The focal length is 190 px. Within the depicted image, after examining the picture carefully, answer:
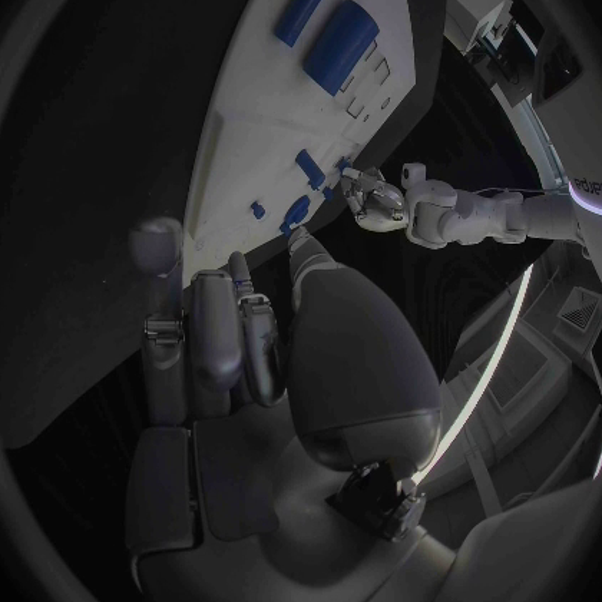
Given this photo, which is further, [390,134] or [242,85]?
[390,134]

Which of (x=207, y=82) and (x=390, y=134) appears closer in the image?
(x=207, y=82)

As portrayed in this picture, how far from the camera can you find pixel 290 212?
34.3 cm

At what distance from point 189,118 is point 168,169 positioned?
1.46 inches

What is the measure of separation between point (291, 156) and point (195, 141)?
107mm

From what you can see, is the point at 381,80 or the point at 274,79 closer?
the point at 274,79

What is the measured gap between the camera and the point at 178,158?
11.1 centimetres

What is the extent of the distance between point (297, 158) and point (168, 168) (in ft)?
0.45

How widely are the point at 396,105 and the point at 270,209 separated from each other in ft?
0.99

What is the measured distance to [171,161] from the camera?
0.11 meters

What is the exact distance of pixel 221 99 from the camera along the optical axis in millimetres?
93

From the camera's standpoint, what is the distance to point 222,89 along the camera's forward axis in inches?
3.46

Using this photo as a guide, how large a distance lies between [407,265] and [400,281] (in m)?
0.07

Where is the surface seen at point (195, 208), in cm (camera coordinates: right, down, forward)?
(-9.4, -6.5, 14.7)

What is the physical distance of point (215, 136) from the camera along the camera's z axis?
0.11 metres

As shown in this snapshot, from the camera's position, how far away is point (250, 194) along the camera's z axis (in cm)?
18.6

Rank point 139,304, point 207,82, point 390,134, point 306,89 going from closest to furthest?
point 207,82 → point 306,89 → point 139,304 → point 390,134

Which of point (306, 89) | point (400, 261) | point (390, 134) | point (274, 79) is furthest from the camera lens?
point (400, 261)

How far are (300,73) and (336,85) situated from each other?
1.32 inches

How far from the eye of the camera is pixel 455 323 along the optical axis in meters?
0.85

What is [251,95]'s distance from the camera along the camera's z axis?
0.347ft

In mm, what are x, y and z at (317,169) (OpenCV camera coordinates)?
(19, -116, 193)

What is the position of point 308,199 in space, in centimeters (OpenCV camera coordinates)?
(1.7, -15.7, 35.4)
